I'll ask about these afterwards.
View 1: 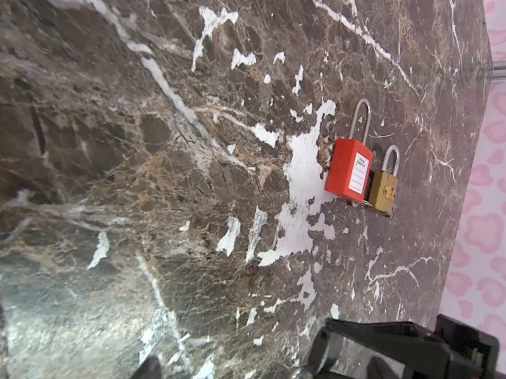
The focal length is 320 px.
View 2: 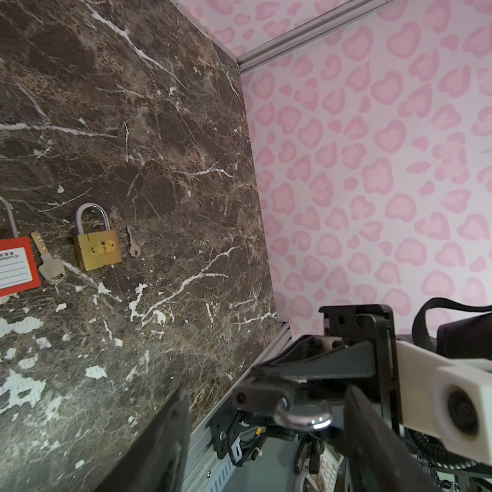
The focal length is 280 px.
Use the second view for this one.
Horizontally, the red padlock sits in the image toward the left.
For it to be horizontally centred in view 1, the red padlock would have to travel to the left.
